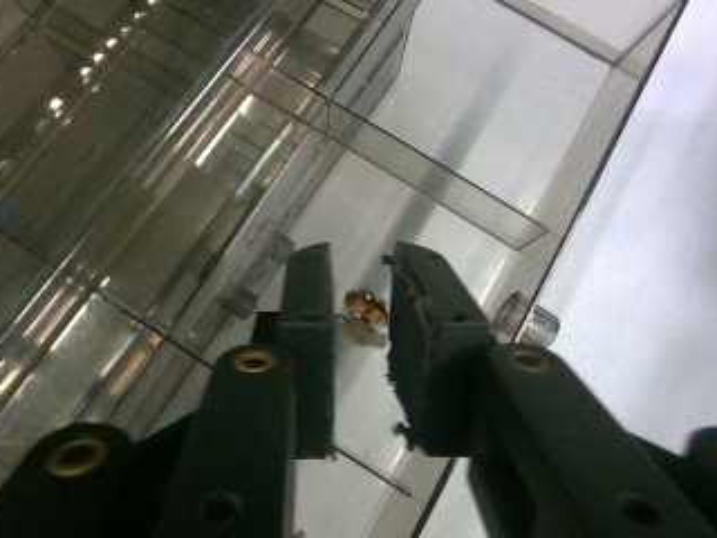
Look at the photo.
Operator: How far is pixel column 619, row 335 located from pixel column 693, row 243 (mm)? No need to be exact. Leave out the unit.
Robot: 56
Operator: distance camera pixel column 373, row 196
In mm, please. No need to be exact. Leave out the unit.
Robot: 216
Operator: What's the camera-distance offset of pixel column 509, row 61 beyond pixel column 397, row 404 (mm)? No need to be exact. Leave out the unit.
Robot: 47
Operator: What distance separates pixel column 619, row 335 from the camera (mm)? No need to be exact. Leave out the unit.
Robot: 210
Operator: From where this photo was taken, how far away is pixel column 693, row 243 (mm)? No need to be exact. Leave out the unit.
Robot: 224
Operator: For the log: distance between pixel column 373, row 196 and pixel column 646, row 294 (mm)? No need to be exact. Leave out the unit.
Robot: 123
